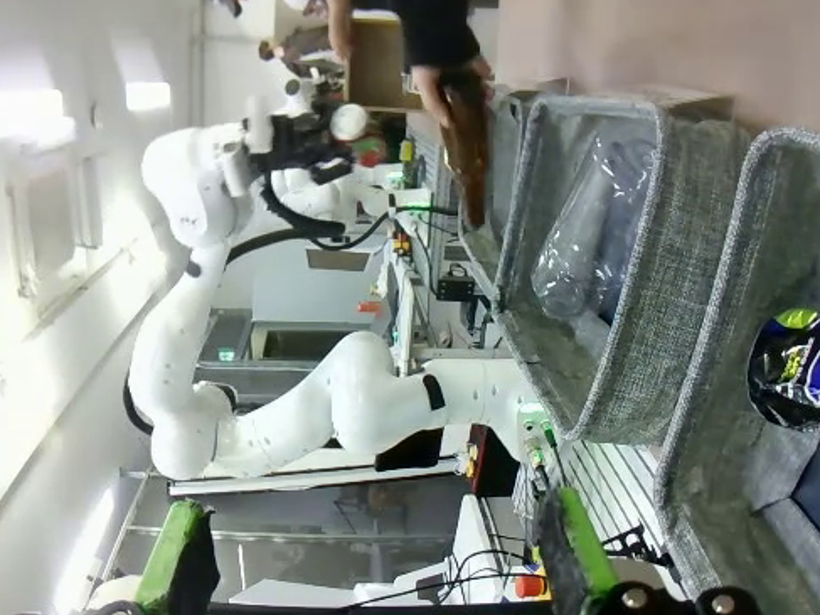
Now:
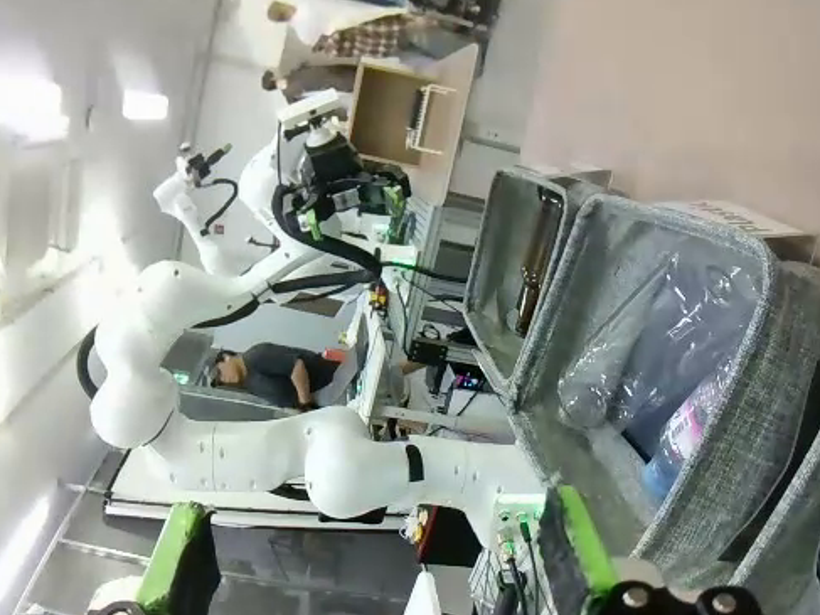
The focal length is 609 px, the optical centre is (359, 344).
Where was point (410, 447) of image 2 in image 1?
[427, 377]
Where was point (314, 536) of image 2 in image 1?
[378, 490]
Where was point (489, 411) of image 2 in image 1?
hidden
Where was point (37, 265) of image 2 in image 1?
[67, 265]
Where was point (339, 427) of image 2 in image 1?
[359, 359]
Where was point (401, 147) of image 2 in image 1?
[400, 93]
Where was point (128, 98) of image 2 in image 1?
[130, 90]
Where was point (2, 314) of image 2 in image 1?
[40, 317]
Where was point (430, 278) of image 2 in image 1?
[446, 217]
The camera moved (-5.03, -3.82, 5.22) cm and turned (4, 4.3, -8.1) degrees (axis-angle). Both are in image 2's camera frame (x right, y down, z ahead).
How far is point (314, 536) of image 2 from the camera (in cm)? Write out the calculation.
Match in image 1: (378, 490)
Lens distortion: small
Without the rotation = (378, 490) rotated by (-4, -4.3, 8.1) degrees = (308, 534)
Parallax in x = 308 − 314 = -6 px, too small to triangulate
Depth by eye ≈ 415.5 cm
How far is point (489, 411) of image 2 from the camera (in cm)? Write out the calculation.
Match in image 1: hidden, so can't triangulate
Depth by eye ≈ 274.1 cm
